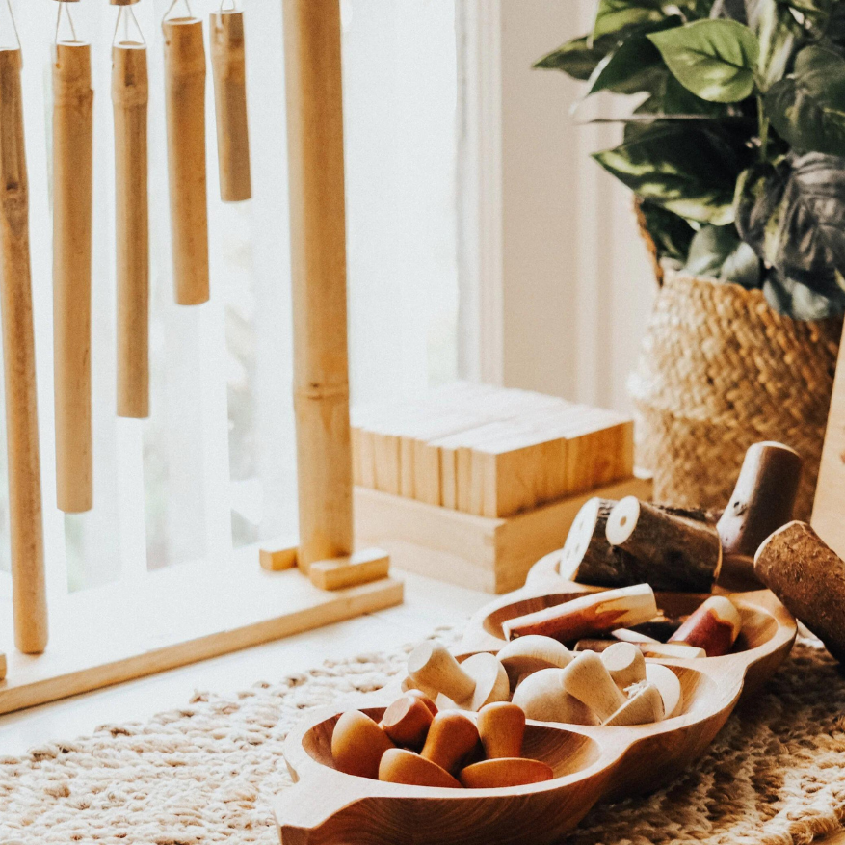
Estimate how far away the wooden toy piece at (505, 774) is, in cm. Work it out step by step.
Edges: (458, 776), (551, 768)
True span ≈ 3.7 cm
Apparent span = √((551 − 458)² + (776 − 768)²) = 93 px
Focal length ≈ 3500 px
Depth = focal length × true span ÷ apparent span = 3500 × 3.7 ÷ 93 = 139.2 cm
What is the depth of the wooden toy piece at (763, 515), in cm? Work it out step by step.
Edges: (783, 443), (728, 589)
True span ≈ 7.0 cm
Apparent span = √((783 − 728)² + (589 − 443)²) = 156 px
Depth = focal length × true span ÷ apparent span = 3500 × 7.0 ÷ 156 = 157.1 cm
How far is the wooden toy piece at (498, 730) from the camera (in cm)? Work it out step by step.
Edges: (500, 701), (500, 758)
True span ≈ 2.2 cm
Apparent span = 758 − 701 = 57 px
Depth = focal length × true span ÷ apparent span = 3500 × 2.2 ÷ 57 = 135.1 cm
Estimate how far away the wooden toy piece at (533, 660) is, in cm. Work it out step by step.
Edges: (509, 683), (572, 652)
True span ≈ 2.9 cm
Apparent span = √((572 − 509)² + (683 − 652)²) = 70 px
Depth = focal length × true span ÷ apparent span = 3500 × 2.9 ÷ 70 = 145.0 cm
